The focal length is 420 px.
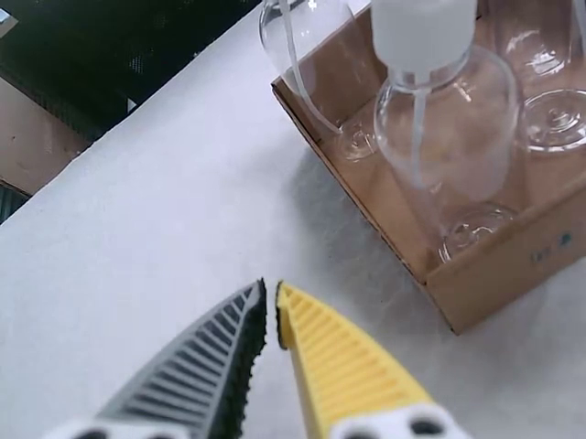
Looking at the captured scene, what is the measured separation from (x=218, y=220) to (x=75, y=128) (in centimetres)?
65.1

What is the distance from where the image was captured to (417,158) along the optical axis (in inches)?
4.18

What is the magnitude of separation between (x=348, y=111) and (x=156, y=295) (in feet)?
0.476

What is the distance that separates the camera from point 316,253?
7.82 inches

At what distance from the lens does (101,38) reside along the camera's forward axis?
48.3cm

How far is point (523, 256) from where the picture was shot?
128mm

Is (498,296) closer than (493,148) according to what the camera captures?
No

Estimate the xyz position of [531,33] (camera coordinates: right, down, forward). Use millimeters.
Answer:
(117, -86, 197)

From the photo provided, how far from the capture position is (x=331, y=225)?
202 mm

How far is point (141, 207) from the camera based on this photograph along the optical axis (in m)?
0.277

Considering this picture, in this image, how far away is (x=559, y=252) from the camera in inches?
5.40

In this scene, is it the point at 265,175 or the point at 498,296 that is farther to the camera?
the point at 265,175

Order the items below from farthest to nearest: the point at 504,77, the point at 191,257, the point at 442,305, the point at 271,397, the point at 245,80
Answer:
1. the point at 245,80
2. the point at 191,257
3. the point at 271,397
4. the point at 442,305
5. the point at 504,77

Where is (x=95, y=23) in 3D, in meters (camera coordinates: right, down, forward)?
(-0.213, -0.217, 0.472)

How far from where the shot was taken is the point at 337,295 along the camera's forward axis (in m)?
0.184

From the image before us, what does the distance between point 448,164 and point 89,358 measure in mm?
220

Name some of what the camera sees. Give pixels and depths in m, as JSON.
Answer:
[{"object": "box", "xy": [513, 266], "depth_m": 0.130}, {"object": "capped bottle", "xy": [449, 138], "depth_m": 0.101}]

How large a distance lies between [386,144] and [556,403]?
0.102 m
